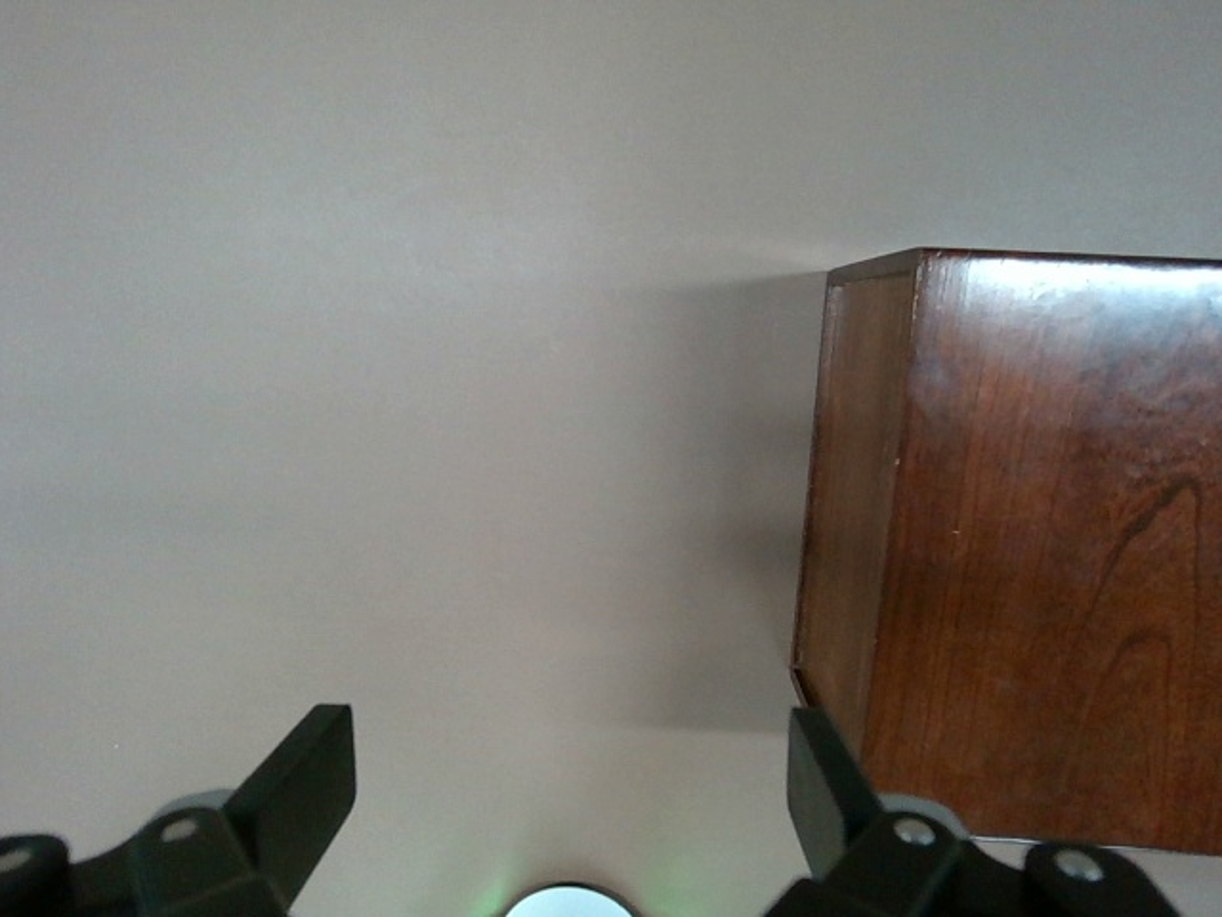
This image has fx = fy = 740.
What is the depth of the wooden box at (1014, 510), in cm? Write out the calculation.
Physical span ~ 33.7 cm
Endpoints: (1003, 833), (1024, 255)
Apparent span = sqrt((1024 - 1003)**2 + (833 - 255)**2) = 578 px
Depth = focal length * physical span / apparent span = 740 * 33.7 / 578 = 43.1 cm
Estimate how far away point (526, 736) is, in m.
0.681
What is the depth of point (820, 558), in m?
0.570
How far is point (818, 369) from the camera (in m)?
0.604
